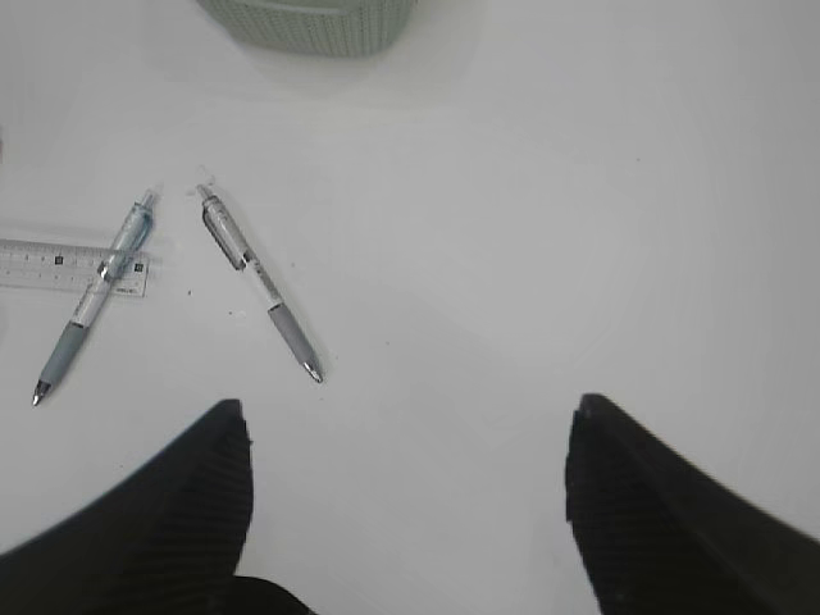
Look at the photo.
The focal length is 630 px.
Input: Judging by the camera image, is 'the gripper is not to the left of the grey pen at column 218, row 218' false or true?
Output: True.
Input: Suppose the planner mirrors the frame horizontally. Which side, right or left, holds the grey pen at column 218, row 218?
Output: Right.
